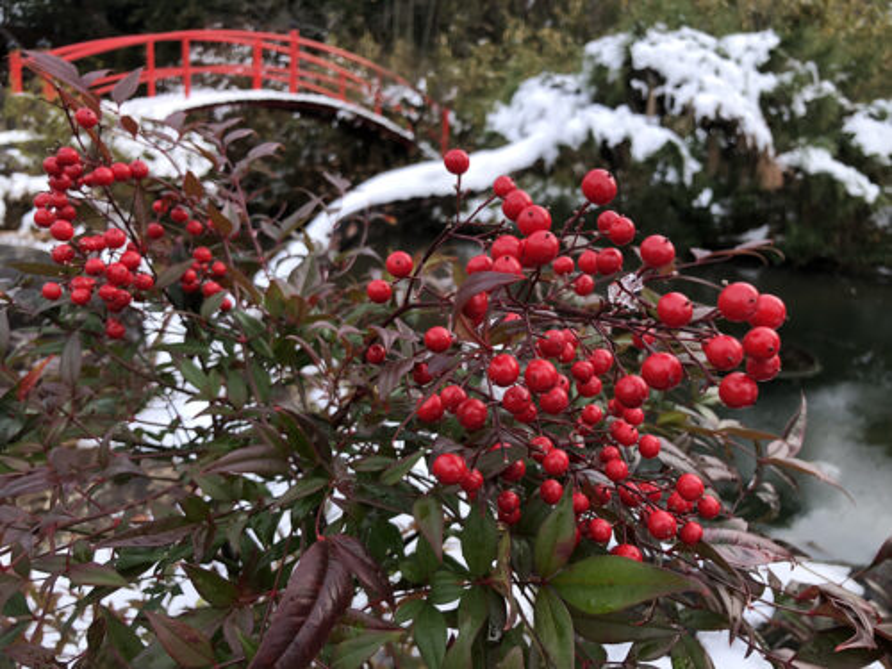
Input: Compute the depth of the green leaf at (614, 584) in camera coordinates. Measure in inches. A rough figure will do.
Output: 13 inches
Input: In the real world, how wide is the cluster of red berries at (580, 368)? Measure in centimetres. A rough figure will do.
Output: 19 centimetres
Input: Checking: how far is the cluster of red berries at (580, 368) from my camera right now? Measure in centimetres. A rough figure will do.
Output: 36 centimetres
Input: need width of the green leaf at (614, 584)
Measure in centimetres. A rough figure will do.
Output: 2 centimetres
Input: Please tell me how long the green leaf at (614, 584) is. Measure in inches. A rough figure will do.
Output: 2 inches
